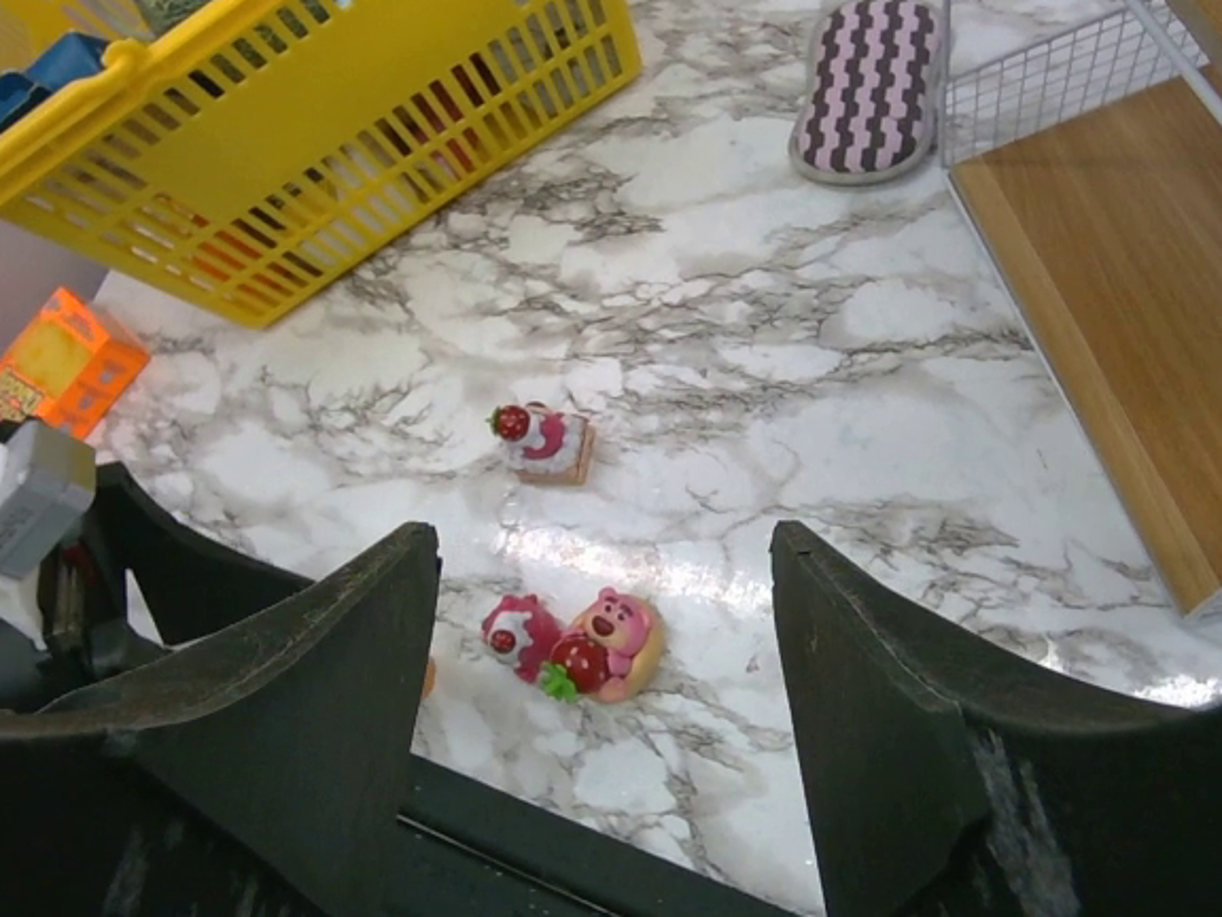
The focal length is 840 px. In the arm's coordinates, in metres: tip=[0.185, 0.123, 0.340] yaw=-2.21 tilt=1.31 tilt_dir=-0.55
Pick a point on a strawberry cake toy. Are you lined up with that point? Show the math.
Strawberry cake toy: at (548, 446)
Going straight down, the gripper lands at: (831, 716)
Gap right in the picture ≈ -0.147 m
Gap up in the picture ≈ 0.156 m
Picture right, in the arm's axes = (cos(yaw), sin(yaw)) = (cos(-2.21), sin(-2.21)) = (-0.597, -0.803)
Picture up, in the arm's axes = (-sin(yaw), cos(yaw)) = (0.803, -0.597)
Move = gap right × picture right + gap up × picture up = -0.147 × (-0.597, -0.803) + 0.156 × (0.803, -0.597) = (0.213, 0.025) m
Target = tip + move = (0.185, 0.123) + (0.213, 0.025) = (0.398, 0.148) m
Distance to move = √(0.213² + 0.025²) = 0.214 m
Lined up (within 0.02 m)? 0.214 ≥ 0.02, so no
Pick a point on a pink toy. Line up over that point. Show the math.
Pink toy: at (518, 629)
Going straight down, the gripper lands at: (831, 716)
Gap right in the picture ≈ -0.155 m
Gap up in the picture ≈ 0.046 m
Picture right, in the arm's axes = (cos(yaw), sin(yaw)) = (cos(-2.21), sin(-2.21)) = (-0.597, -0.803)
Picture up, in the arm's axes = (-sin(yaw), cos(yaw)) = (0.803, -0.597)
Move = gap right × picture right + gap up × picture up = -0.155 × (-0.597, -0.803) + 0.046 × (0.803, -0.597) = (0.129, 0.097) m
Target = tip + move = (0.185, 0.123) + (0.129, 0.097) = (0.314, 0.220) m
Distance to move = √(0.129² + 0.097²) = 0.161 m
Already lined up (within 0.02 m)? 0.161 ≥ 0.02, so no
